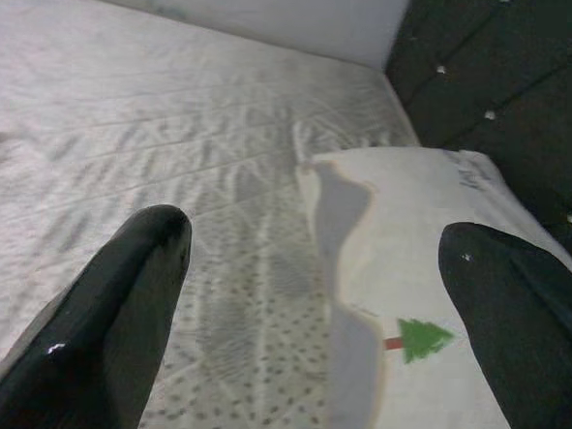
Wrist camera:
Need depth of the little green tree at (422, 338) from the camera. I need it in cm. The camera is separated from the little green tree at (422, 338) by 34.7 cm.
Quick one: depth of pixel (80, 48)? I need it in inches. Pixel (80, 48) sits 36.2 in from the camera.
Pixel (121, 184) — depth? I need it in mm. The range from the camera to pixel (121, 184) is 604 mm.
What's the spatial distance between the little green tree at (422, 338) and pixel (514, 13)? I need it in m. Between the little green tree at (422, 338) and pixel (514, 13), the distance is 0.636 m.
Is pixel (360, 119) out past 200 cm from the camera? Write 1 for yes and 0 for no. 0
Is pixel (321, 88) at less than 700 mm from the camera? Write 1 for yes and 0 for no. 0
